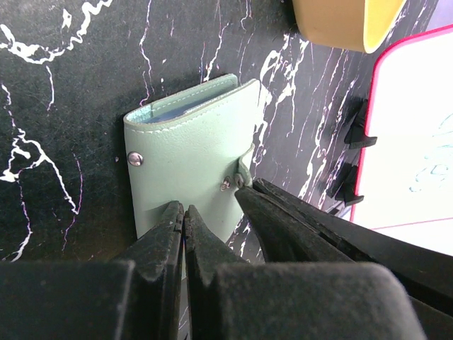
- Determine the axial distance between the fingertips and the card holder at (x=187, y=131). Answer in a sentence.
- Projected onto the approach axis, the distance from the fingertips to the card holder at (x=187, y=131) comes to 12 mm.
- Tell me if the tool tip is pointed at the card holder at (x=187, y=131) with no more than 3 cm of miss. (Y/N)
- N.
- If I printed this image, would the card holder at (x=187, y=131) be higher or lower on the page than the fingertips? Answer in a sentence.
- The card holder at (x=187, y=131) is higher in the image.
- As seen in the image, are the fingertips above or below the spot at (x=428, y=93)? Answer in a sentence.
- The fingertips appear below the spot at (x=428, y=93) in the image.
